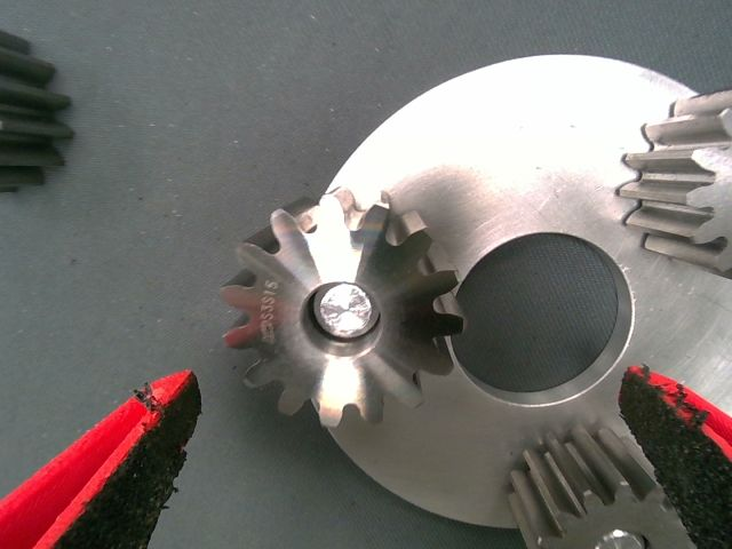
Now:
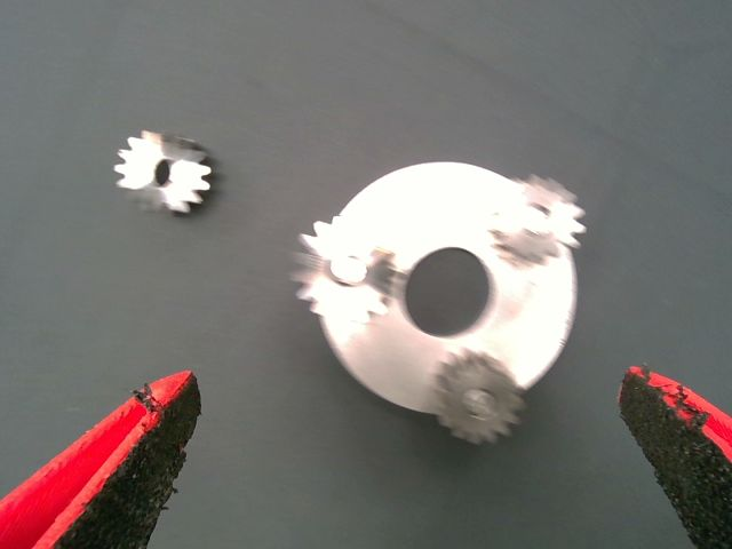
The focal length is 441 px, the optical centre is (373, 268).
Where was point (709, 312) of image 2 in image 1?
out of view
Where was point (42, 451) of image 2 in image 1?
out of view
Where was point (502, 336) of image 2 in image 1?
hidden
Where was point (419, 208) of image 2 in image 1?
[481, 152]
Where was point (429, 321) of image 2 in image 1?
[499, 370]
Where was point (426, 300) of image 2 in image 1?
[492, 331]
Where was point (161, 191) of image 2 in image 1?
out of view
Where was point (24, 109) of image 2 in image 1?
out of view
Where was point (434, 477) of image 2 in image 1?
out of view
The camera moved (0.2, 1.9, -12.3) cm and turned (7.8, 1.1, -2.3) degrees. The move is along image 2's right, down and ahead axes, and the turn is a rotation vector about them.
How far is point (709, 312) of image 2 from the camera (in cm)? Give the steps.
Match in image 1: out of view, so can't triangulate
Depth by eye ≈ 25.4 cm
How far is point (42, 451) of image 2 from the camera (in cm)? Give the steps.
Match in image 1: out of view, so can't triangulate
Depth by eye ≈ 26.5 cm
